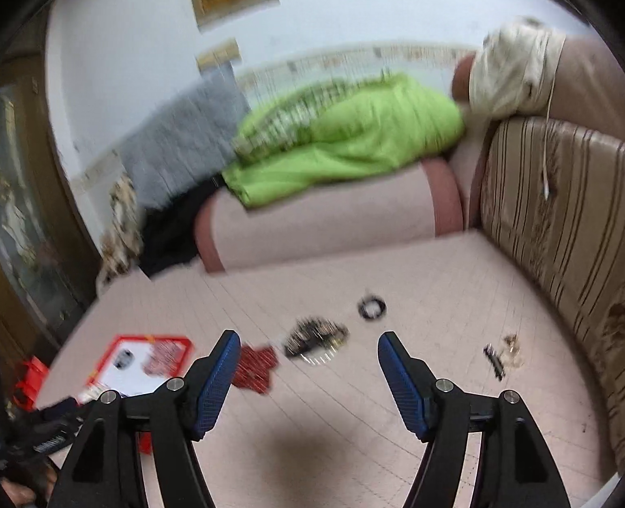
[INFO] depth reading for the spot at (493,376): 259 millimeters.
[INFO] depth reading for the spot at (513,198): 415 millimeters.
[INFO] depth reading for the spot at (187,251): 795 millimeters.
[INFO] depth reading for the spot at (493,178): 489 millimeters.
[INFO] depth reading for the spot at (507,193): 436 millimeters.
